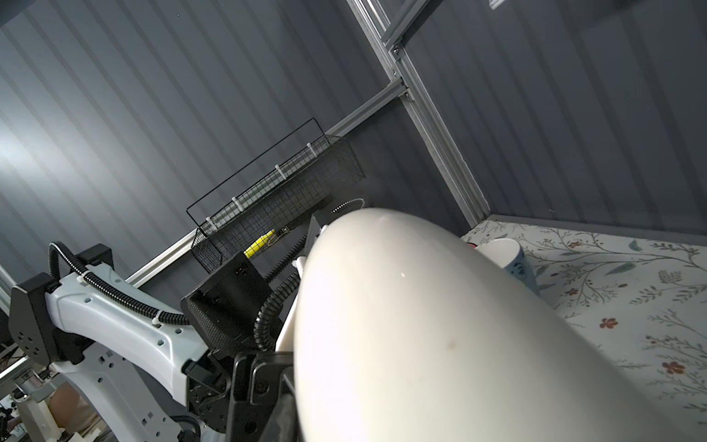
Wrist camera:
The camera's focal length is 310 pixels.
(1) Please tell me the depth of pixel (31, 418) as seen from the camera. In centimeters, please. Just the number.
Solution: 99.2
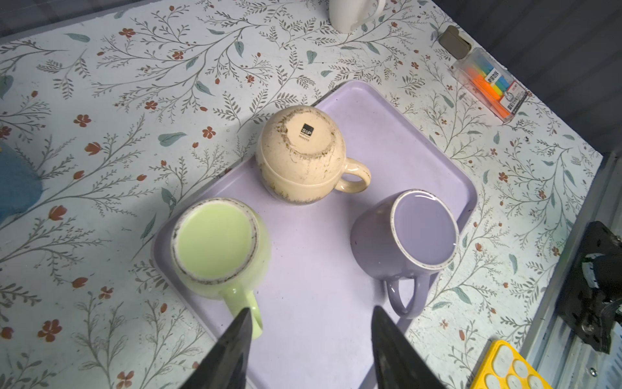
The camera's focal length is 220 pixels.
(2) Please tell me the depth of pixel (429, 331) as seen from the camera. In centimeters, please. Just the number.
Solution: 26.6
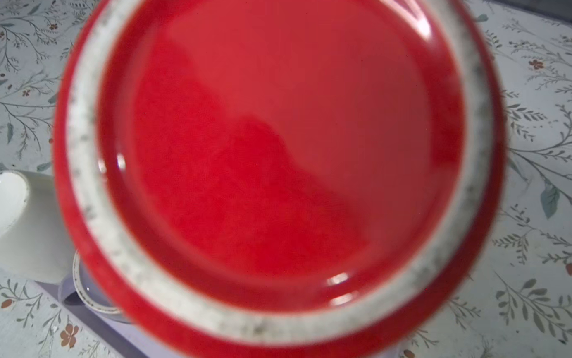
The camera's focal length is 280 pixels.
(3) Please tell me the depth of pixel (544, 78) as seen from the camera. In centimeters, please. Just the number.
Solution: 33.4
